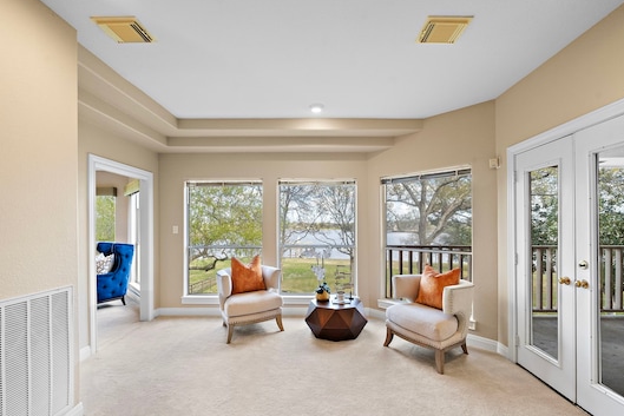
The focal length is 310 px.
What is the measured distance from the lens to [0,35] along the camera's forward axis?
1.71 m

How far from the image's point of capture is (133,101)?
3087 millimetres

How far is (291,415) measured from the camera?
2.03m

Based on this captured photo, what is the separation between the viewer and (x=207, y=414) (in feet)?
6.77

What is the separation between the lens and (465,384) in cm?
239

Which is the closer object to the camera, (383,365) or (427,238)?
(383,365)

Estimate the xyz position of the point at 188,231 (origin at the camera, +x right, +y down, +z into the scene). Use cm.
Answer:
(-185, 37, 465)

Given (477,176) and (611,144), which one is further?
(477,176)

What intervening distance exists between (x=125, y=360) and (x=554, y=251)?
4011mm

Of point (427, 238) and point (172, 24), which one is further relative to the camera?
point (427, 238)

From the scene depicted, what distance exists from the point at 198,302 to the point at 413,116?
3882 mm

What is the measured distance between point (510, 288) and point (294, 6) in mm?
2966

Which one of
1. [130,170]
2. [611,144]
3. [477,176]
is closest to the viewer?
[611,144]

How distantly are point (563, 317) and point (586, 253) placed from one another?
1.80 ft

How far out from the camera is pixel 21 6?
1.83 meters

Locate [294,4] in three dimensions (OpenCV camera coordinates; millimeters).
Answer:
(-100, -1208, 1898)

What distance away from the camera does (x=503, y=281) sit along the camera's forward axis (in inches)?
117

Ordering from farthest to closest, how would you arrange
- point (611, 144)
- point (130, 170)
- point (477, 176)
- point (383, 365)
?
point (130, 170), point (477, 176), point (383, 365), point (611, 144)

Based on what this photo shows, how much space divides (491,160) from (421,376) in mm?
2232

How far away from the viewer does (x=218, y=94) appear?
319cm

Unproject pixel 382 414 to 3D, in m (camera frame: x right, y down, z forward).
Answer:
(0.49, 1.43, 2.02)

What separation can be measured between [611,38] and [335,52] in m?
1.78

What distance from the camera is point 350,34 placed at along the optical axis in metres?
2.19
